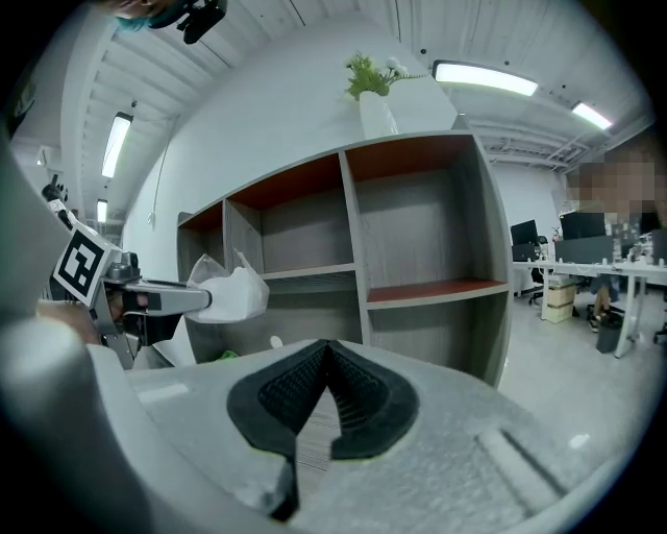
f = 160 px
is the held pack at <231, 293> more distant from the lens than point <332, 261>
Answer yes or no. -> No
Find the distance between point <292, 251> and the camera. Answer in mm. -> It's about 429 mm away.
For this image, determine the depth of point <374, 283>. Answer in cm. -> About 36.1 cm.
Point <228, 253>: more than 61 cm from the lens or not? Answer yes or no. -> No
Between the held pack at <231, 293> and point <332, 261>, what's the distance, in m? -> Straight line: 0.257 m.
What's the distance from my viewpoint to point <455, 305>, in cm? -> Around 30.4 cm.
